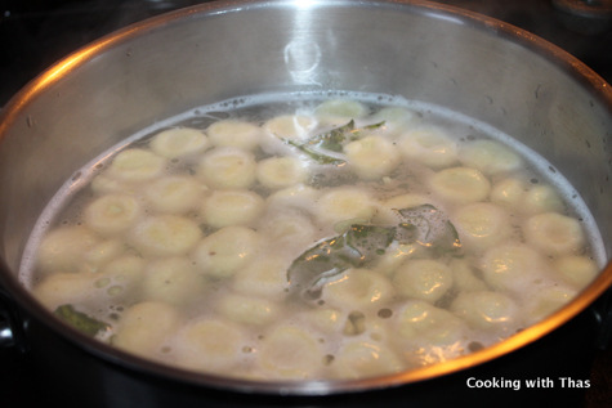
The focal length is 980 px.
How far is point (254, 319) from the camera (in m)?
0.360
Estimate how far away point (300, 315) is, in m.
0.362
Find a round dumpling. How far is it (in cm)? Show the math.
Location: (210, 345)
Edge pixels: (172, 344), (246, 345)
Apparent size = sqrt((246 - 172)**2 + (345 - 344)**2) = 74 px
Physical size ~ 2.7 cm
Distance = focal length * physical size / apparent size = 980 * 2.7 / 74 = 35.8 cm
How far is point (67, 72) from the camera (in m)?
0.405
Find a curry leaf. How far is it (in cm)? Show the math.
Location: (369, 247)
Edge pixels: (287, 277), (449, 220)
Apparent size = sqrt((449 - 287)**2 + (277 - 220)**2) = 172 px
Physical size ~ 6.8 cm
Distance = focal length * physical size / apparent size = 980 * 6.8 / 172 = 38.7 cm
